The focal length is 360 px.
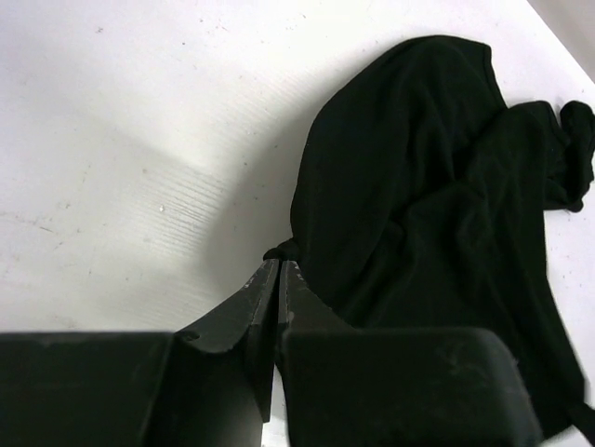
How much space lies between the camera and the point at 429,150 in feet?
1.110

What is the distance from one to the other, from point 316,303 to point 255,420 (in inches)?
1.28

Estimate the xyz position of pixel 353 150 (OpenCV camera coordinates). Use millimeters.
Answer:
(52, -65, 300)

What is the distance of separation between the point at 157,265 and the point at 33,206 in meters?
0.071

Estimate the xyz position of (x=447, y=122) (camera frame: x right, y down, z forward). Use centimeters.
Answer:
(15.4, -10.4, 35.2)

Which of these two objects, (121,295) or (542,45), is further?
(542,45)

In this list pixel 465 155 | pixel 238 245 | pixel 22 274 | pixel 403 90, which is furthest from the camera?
pixel 465 155

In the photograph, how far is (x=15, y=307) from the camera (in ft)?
0.600

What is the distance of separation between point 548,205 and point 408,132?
248 mm

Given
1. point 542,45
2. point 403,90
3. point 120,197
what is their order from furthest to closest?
point 542,45 → point 403,90 → point 120,197

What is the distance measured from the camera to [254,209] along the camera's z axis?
0.253 meters

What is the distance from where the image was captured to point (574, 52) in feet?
1.723

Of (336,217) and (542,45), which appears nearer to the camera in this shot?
(336,217)

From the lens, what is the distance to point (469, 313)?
35.2 centimetres

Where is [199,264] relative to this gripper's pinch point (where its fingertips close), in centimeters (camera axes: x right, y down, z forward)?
(-5.3, 0.6, 8.1)

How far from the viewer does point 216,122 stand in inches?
9.64

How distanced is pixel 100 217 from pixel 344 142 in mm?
189

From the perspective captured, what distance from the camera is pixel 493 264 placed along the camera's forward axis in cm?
37.5

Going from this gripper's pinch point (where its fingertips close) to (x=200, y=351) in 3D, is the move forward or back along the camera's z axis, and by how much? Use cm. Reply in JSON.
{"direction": "back", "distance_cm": 10.8}

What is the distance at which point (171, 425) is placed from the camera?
0.036 meters

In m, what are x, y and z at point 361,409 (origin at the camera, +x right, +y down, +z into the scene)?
(0.006, 0.015, 0.029)

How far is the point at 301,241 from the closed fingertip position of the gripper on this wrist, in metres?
0.112

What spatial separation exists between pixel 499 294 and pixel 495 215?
0.273 feet

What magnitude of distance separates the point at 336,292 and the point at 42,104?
21.9cm

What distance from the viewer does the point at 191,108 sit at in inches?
9.32

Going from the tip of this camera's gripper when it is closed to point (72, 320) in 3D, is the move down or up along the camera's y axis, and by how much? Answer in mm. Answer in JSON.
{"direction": "down", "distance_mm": 33}

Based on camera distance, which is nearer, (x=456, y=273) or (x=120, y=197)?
(x=120, y=197)
